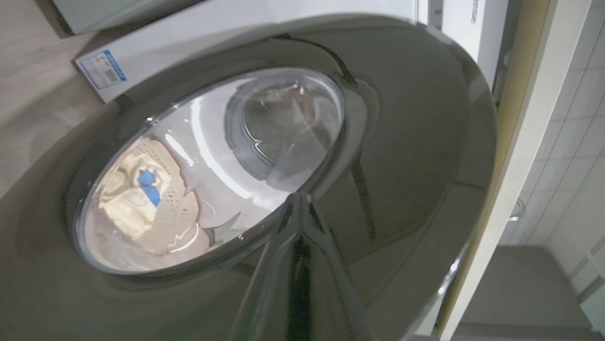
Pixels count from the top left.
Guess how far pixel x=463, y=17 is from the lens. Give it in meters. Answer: 0.305m
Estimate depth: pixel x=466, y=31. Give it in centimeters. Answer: 31.5cm
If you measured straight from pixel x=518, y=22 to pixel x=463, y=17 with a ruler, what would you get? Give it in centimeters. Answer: 7.7cm
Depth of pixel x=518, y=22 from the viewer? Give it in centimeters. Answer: 29.8cm
